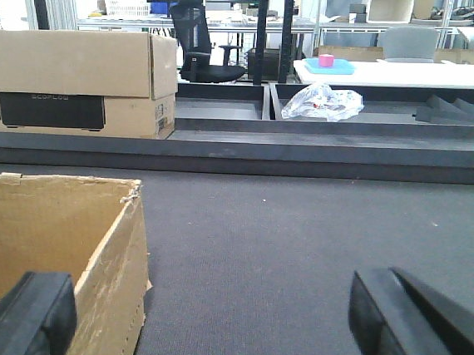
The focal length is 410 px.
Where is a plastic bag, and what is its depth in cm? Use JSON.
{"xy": [323, 101], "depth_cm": 158.1}
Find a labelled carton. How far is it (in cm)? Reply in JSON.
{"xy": [58, 80], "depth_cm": 87.2}
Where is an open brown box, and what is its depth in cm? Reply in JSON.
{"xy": [25, 233], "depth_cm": 49.1}
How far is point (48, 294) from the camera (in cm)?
9.4
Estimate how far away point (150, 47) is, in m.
0.85
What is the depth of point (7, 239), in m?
0.50
